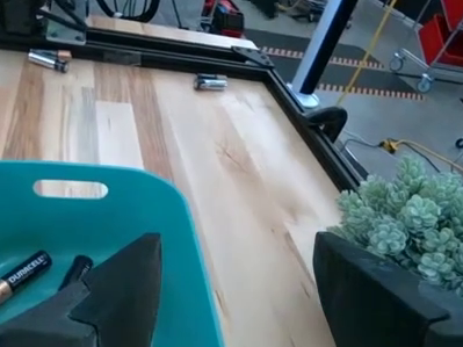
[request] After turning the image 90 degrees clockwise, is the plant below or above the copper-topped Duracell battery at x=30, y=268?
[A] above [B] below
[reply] [B]
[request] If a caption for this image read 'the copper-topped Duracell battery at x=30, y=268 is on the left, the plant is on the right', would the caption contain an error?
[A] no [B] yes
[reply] [A]
